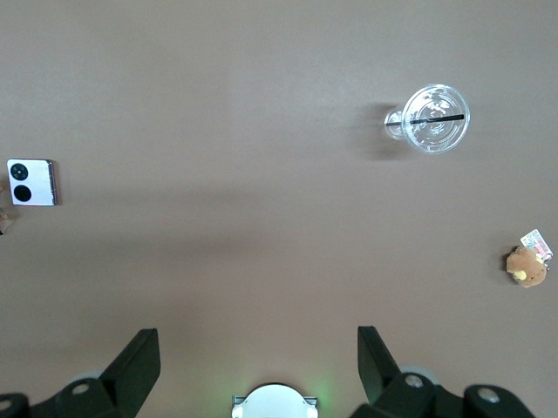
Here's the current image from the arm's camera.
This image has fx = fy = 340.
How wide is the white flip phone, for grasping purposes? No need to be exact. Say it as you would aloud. eight centimetres
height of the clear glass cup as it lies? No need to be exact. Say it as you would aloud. seventeen centimetres
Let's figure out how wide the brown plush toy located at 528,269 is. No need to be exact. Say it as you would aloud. seven centimetres
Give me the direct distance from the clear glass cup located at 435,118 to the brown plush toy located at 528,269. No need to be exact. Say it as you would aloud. thirty-nine centimetres
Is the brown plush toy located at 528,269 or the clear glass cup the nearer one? the clear glass cup
